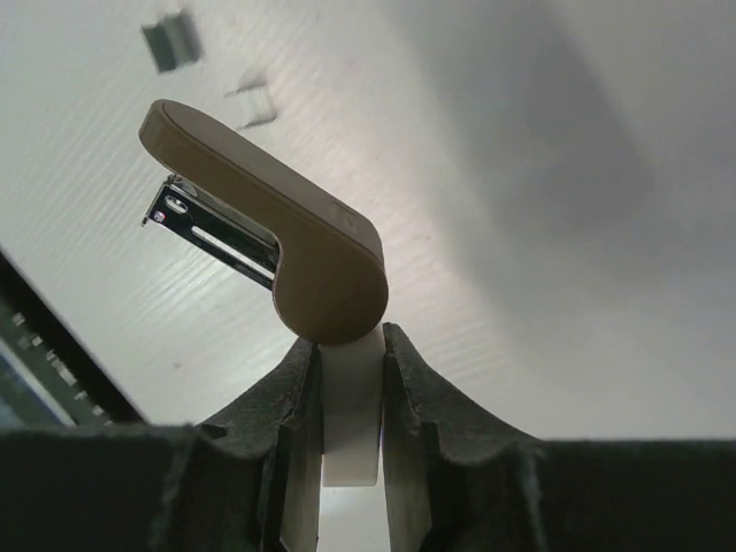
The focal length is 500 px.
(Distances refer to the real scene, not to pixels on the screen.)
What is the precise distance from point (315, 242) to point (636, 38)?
0.096 meters

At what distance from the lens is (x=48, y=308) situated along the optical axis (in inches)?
12.14

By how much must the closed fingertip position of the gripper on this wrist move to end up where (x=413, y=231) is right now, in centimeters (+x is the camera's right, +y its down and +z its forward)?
(2.0, -3.3, 2.7)

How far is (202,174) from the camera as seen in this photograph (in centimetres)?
10.5

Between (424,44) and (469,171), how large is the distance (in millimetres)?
40

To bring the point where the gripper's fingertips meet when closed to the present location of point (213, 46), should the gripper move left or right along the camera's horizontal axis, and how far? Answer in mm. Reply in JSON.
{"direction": "left", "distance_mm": 51}

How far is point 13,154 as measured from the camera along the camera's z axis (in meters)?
0.250

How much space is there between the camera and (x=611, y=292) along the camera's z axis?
15.7cm

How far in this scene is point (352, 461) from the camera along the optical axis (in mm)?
124

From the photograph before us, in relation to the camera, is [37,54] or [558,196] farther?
[37,54]

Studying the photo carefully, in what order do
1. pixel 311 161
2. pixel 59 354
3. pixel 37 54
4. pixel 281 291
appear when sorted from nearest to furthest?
pixel 281 291 < pixel 311 161 < pixel 37 54 < pixel 59 354

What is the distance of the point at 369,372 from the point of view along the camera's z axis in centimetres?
12.0

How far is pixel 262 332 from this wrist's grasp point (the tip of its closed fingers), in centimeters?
9.6

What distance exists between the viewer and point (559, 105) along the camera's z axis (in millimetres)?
139

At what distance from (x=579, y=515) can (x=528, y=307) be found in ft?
0.482

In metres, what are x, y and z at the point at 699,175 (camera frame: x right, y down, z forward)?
(0.089, -0.027, 0.133)

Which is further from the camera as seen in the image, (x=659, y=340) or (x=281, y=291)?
(x=659, y=340)

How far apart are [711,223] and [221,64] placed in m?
0.165

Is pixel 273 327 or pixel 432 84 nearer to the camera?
pixel 432 84

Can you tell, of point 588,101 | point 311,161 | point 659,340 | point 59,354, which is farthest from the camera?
point 59,354

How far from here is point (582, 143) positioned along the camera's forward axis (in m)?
0.141

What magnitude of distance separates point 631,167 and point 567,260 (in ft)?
0.111

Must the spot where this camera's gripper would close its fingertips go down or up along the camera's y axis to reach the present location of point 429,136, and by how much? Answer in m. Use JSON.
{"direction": "up", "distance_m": 0.062}

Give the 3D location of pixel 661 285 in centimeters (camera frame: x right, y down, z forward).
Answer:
(8.9, 0.3, 15.0)

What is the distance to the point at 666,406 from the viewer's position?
0.167 metres

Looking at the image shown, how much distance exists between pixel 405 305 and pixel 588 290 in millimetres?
66

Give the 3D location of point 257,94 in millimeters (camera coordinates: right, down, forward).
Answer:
(-40, -65, 176)
